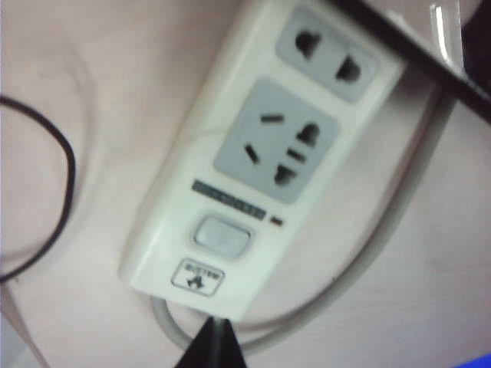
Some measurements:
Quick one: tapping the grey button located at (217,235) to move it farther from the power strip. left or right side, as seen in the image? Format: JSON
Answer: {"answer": "right"}
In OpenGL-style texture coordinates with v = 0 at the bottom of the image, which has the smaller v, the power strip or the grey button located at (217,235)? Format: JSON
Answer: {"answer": "the grey button"}
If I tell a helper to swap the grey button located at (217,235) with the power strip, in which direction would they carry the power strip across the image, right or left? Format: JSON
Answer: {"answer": "left"}
